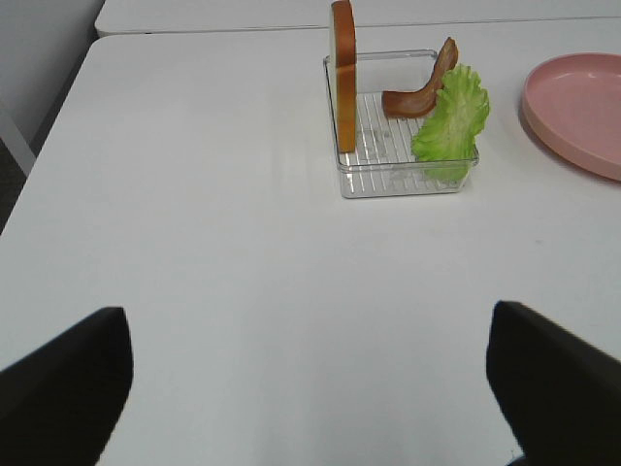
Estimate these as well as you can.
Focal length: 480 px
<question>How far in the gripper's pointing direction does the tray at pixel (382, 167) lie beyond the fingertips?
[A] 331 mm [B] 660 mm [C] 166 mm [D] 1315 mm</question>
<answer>[A] 331 mm</answer>
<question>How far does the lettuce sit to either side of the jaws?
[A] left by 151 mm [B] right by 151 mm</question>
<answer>[B] right by 151 mm</answer>
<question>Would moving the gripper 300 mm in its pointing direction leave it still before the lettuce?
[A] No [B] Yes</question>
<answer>[B] Yes</answer>
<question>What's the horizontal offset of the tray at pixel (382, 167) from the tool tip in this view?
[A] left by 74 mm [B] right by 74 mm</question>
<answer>[B] right by 74 mm</answer>
